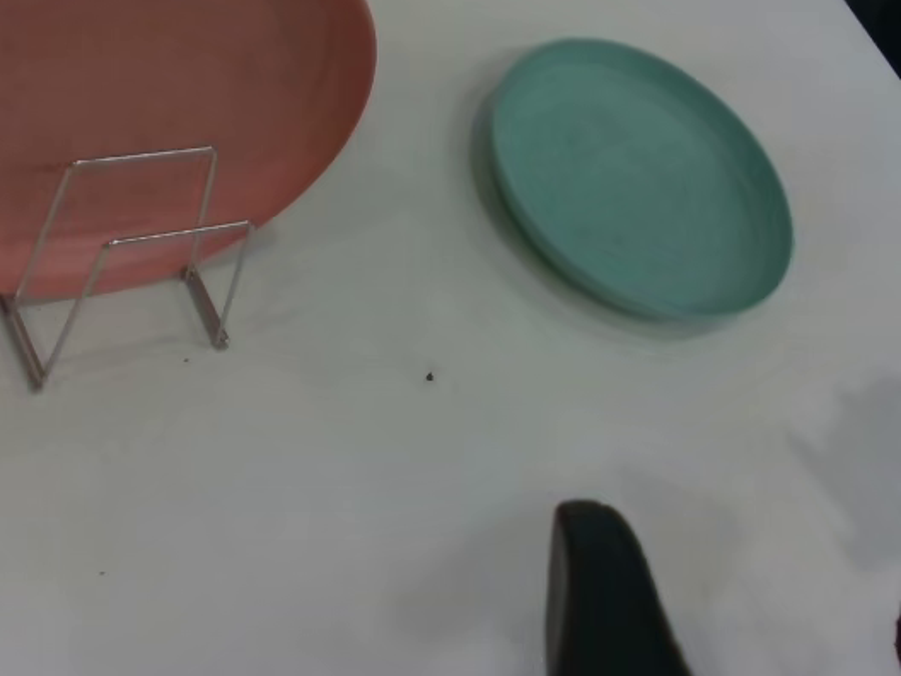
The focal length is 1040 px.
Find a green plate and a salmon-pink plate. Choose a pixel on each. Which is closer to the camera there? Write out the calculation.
Green plate: at (630, 173), depth ~ 62.6 cm
Salmon-pink plate: at (79, 36), depth ~ 36.5 cm
Comparison: 36.5 < 62.6
Answer: salmon-pink plate
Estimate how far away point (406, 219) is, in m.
0.553
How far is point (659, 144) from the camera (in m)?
0.647
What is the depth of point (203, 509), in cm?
43.9
